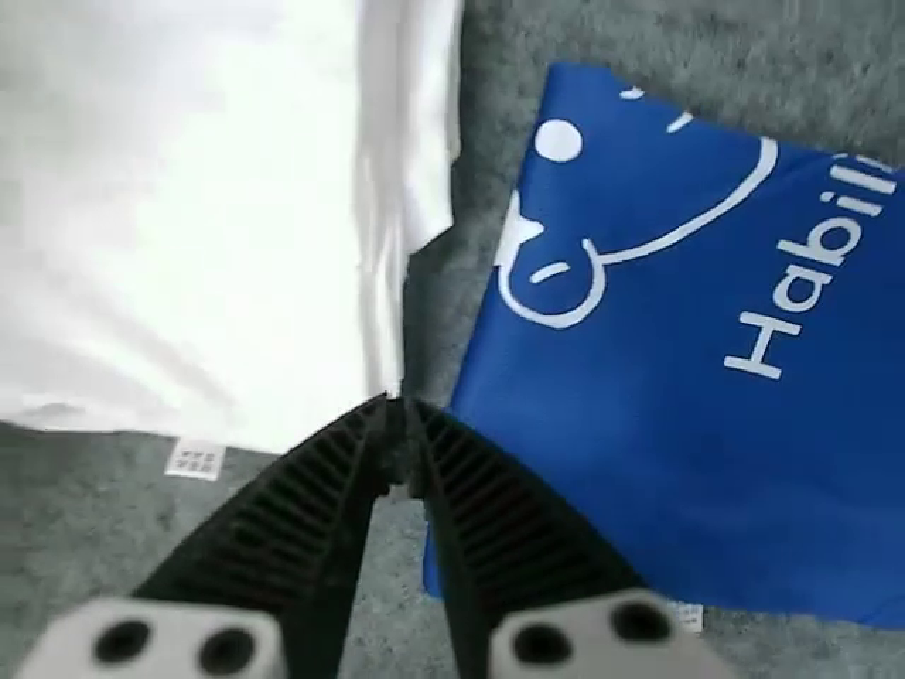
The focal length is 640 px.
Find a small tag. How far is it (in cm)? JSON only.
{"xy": [195, 459], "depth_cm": 20.4}
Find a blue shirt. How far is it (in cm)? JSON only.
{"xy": [665, 468], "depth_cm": 19.2}
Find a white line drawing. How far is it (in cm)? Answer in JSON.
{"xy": [596, 292], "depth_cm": 17.4}
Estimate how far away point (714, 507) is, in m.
0.197
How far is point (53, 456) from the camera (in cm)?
20.2
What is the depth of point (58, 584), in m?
0.218
